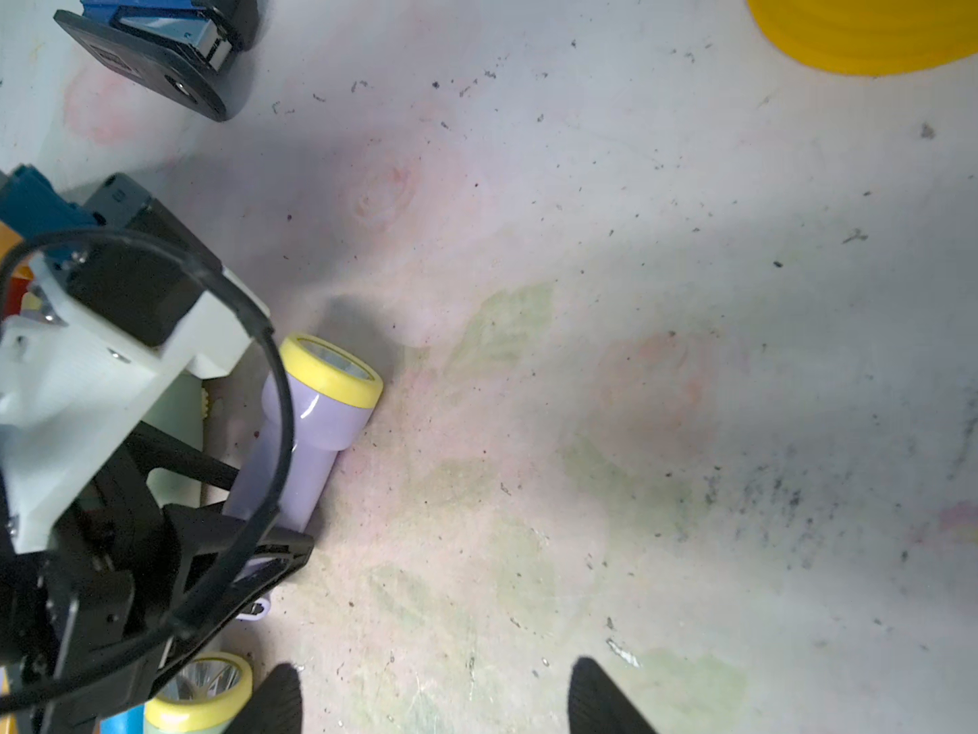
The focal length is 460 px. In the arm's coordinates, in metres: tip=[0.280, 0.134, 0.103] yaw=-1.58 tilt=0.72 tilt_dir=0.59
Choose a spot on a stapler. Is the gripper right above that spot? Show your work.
Stapler: pixel (167, 43)
Where the gripper would land: (531, 585)
Offset right in the image ~ -0.194 m
Offset up in the image ~ 0.267 m
Image right, in the arm's axes = (cos(yaw), sin(yaw)) = (cos(-1.58), sin(-1.58)) = (-0.009, -1.000)
Image up, in the arm's axes = (-sin(yaw), cos(yaw)) = (1.000, -0.009)
Move = offset right * image right + offset up * image up = -0.194 * (-0.009, -1.000) + 0.267 * (1.000, -0.009) = (0.269, 0.192) m
Goal = tip + move = (0.280, 0.134) + (0.269, 0.192) = (0.549, 0.326) m
Distance to move = sqrt(0.269**2 + 0.192**2) = 0.330 m
Lined up (within 0.02 m)? 0.330 >= 0.02, so no
